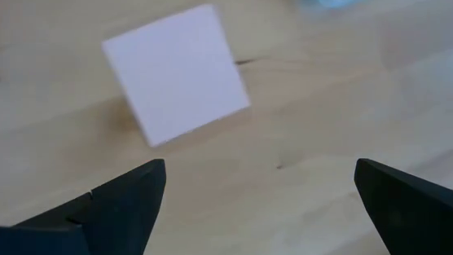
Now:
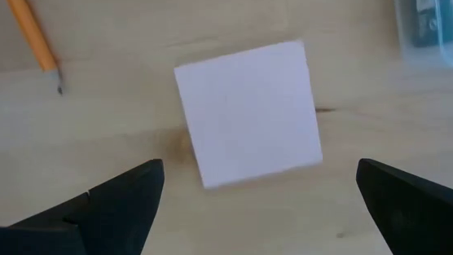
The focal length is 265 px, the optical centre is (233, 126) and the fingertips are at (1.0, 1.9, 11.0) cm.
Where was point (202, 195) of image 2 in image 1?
[151, 154]
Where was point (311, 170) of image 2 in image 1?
[243, 115]
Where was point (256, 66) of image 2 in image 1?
[176, 31]
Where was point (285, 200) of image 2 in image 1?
[225, 145]
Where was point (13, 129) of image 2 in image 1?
out of view
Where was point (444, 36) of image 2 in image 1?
out of view
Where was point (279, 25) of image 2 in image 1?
out of view
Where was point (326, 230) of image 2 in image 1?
[266, 166]
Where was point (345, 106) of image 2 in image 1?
[261, 55]
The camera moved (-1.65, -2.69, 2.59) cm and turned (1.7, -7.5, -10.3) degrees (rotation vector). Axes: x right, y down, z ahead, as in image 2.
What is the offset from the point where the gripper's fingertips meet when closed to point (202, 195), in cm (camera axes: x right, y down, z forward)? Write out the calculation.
Same point in image 1: (151, 154)
Lens distortion: small
Without the rotation = (151, 154) rotated by (-1.7, 7.5, 10.3) degrees = (183, 149)
Shift in y = 149 - 195 = -46 px
Pixels from centre = 149 - 126 = 23 px
Depth = (focal length * move down - pixels from centre * move ahead) / shift = (265 * (-2.69) - 23 * 2.59) / (-46) = (-712.85 - 59.57) / (-46) = -772.42 / (-46) = 16.8 cm
Right of the camera = (x - centre x) * depth / focal length = (202 - 233) * 16.8 / 265 = -2.0 cm
Down from the camera = (y - centre y) * depth / focal length = (195 - 126) * 16.8 / 265 = 4.4 cm
Offset = (right, down, depth) - fingertips = (-2.0, 4.4, 16.8) - (1.0, 1.9, 11.0) = (-3.0, 2.5, 5.8) cm
Between the fingers? no
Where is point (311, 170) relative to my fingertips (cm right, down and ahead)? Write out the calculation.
Same point in image 1: (243, 115)
Lens distortion: small
Without the rotation = (243, 115) rotated by (-1.7, 7.5, 10.3) degrees = (279, 128)
Shift in y = 128 - 170 = -42 px
Pixels from centre = 128 - 126 = 2 px
Depth = (focal length * move down - pixels from centre * move ahead) / shift = (265 * (-2.69) - 2 * 2.59) / (-42) = (-712.85 - 5.18) / (-42) = -718.03 / (-42) = 17.1 cm
Right of the camera = (x - centre x) * depth / focal length = (311 - 233) * 17.1 / 265 = 5.0 cm
Down from the camera = (y - centre y) * depth / focal length = (170 - 126) * 17.1 / 265 = 2.8 cm
Offset = (right, down, depth) - fingertips = (5.0, 2.8, 17.1) - (1.0, 1.9, 11.0) = (4.0, 0.9, 6.1) cm
Between the fingers? no
